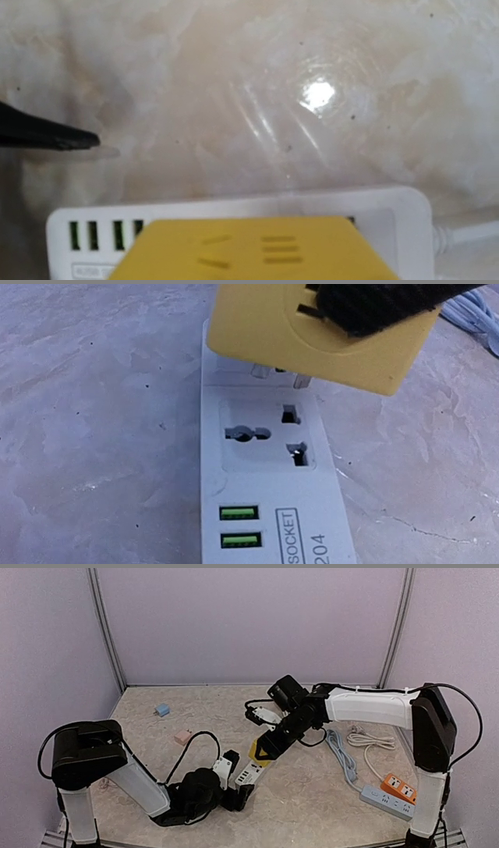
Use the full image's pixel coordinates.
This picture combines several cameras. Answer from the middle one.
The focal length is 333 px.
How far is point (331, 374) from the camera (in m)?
0.09
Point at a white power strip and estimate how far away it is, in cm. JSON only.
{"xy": [269, 514], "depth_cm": 10.4}
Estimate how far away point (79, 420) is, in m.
0.16
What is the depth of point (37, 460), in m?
0.14
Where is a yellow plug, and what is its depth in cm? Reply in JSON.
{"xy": [264, 297], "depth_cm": 7.4}
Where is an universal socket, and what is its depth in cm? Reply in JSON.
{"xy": [264, 434], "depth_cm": 12.8}
